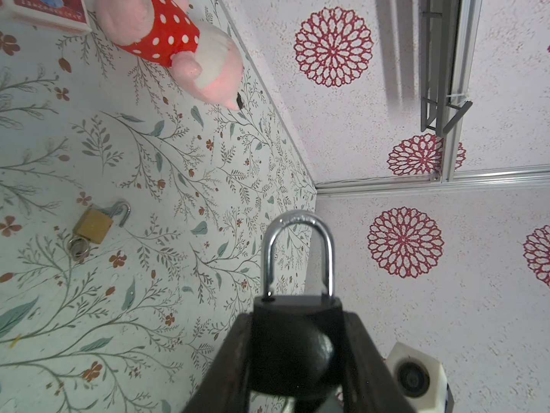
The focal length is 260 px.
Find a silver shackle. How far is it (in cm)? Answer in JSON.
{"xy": [276, 226], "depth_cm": 10.8}
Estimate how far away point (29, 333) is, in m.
0.207
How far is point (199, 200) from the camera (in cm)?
39.0
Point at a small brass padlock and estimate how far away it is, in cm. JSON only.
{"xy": [94, 223], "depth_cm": 24.9}
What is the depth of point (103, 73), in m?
0.276
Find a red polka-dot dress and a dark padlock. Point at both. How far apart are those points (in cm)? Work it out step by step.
Red polka-dot dress: at (174, 33), depth: about 28.8 cm
Dark padlock: at (297, 331), depth: about 8.2 cm
Offset in the image plane: about 24.0 cm
Depth offset = 28.8 - 8.2 = 20.6 cm
Total distance = sqrt(offset in the image plane^2 + depth offset^2) = sqrt(24.0^2 + 20.6^2) = 31.6 cm
